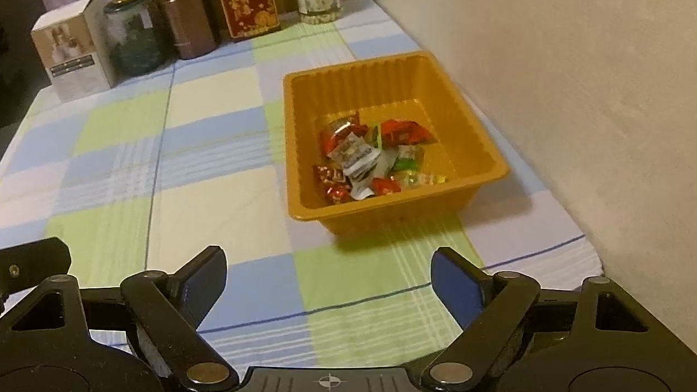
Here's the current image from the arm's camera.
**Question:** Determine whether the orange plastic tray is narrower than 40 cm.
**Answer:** yes

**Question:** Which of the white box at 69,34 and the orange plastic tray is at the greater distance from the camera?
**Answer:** the white box

